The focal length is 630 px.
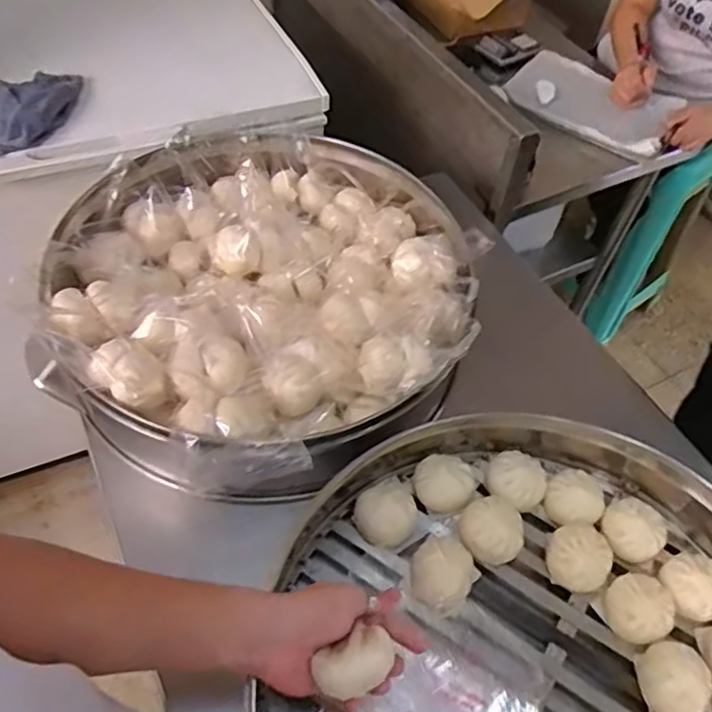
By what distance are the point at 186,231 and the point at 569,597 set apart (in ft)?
2.27

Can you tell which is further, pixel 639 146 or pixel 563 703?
pixel 639 146

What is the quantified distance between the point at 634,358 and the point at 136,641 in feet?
6.50

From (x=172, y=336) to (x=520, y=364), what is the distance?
599 mm

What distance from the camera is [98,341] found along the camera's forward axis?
2.331 feet

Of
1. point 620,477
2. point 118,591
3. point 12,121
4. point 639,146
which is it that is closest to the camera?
point 118,591

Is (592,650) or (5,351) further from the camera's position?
(5,351)

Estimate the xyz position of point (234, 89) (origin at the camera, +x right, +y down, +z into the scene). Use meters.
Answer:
(-0.252, -0.555, 1.306)

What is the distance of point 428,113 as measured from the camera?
1.24 meters

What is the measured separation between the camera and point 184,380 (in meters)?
0.68

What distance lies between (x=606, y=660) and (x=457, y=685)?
0.547ft

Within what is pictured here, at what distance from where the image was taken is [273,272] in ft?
2.83

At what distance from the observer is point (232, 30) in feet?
4.21

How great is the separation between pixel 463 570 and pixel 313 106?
80.8 centimetres

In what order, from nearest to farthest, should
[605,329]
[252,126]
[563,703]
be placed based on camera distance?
[563,703]
[252,126]
[605,329]

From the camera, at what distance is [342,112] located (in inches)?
64.54

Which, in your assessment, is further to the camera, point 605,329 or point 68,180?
point 605,329

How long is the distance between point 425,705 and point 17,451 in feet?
3.76

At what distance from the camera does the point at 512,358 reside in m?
1.07

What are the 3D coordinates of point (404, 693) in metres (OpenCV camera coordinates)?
(0.046, 0.324, 0.600)

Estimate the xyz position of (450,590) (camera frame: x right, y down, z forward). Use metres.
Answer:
(0.092, 0.228, 0.608)

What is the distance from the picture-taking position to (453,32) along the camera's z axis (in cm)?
150.2

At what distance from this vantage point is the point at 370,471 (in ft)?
2.45
